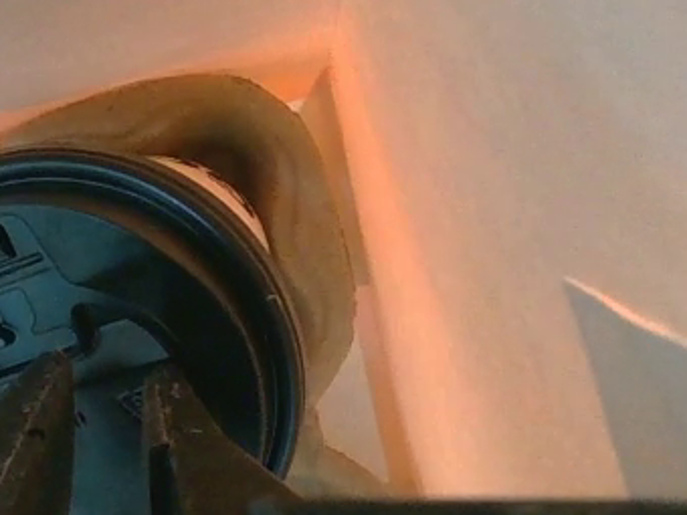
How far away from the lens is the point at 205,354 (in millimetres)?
139

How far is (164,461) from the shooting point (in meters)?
0.098

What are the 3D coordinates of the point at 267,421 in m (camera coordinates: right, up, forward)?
(-0.013, -0.027, 0.144)

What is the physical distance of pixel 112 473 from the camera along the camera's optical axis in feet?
0.461

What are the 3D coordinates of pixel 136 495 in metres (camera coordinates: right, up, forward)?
(-0.034, -0.040, 0.141)

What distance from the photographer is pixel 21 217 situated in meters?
0.128

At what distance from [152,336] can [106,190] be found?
0.025 m

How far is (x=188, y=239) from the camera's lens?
134mm

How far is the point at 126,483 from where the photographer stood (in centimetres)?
14.1

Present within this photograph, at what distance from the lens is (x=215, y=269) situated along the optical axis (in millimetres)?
136

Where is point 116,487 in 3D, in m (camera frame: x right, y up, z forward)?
(-0.038, -0.039, 0.141)

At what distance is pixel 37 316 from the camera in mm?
134

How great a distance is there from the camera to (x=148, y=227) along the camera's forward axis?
5.15 inches
